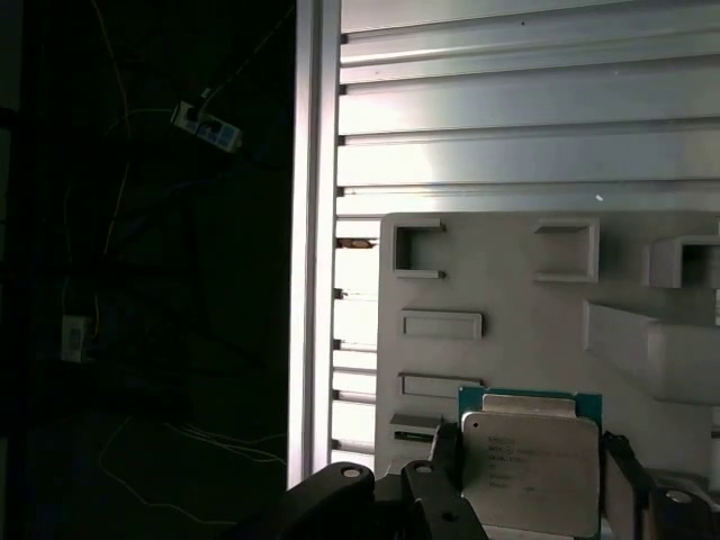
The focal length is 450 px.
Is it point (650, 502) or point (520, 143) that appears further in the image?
point (520, 143)

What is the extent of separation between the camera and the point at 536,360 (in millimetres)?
299

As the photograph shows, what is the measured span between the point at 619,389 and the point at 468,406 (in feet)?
0.582

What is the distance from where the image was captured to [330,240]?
33.9cm

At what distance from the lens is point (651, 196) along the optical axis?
28.6 cm

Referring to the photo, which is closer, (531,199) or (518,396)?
(518,396)

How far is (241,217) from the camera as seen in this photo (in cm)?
123.7

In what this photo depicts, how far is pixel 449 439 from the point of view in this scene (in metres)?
0.154

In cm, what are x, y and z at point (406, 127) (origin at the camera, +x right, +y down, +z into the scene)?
(3.6, -11.1, 32.6)

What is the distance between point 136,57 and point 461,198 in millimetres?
1385

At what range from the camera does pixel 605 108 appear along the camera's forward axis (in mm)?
291

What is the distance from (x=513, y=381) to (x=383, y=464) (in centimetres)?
11.1

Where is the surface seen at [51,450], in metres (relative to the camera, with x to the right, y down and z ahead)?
(-0.986, 0.553, 1.418)

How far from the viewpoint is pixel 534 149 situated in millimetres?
304

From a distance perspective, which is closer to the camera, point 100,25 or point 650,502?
point 650,502

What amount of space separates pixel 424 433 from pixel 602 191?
0.653 ft

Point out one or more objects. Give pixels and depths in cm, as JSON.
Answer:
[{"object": "tray", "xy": [506, 293], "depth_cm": 30.4}, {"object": "cpu", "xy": [529, 473], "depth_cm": 14.7}]

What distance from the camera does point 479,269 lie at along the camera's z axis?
308mm
